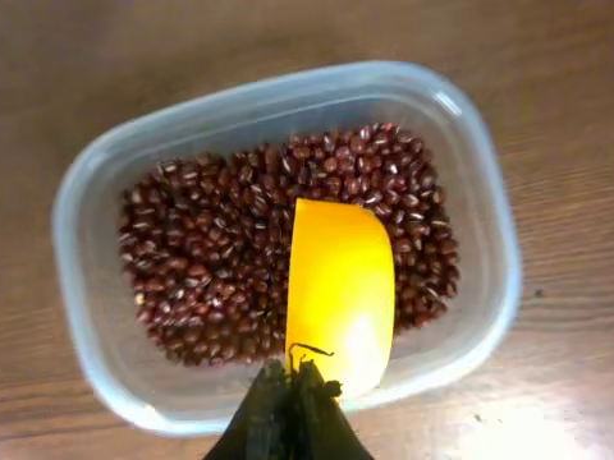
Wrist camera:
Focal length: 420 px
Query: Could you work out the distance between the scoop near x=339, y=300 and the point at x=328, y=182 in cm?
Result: The estimated distance from the point at x=328, y=182 to the scoop near x=339, y=300 is 6.9 centimeters.
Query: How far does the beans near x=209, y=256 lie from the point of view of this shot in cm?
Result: The depth of the beans near x=209, y=256 is 17.8 centimeters.
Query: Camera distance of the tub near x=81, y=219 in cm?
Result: The tub near x=81, y=219 has a depth from the camera of 15.2 centimeters.
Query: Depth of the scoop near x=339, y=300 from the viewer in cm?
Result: The estimated depth of the scoop near x=339, y=300 from the camera is 12.0 centimeters.
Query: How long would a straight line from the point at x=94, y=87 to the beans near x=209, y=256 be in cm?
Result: The segment joining the point at x=94, y=87 and the beans near x=209, y=256 has a length of 12.9 centimeters.
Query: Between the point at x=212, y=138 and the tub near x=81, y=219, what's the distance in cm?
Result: The straight-line distance between the point at x=212, y=138 and the tub near x=81, y=219 is 5.8 centimeters.
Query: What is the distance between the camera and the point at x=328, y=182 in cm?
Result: Measured from the camera, the point at x=328, y=182 is 17.6 centimeters away.
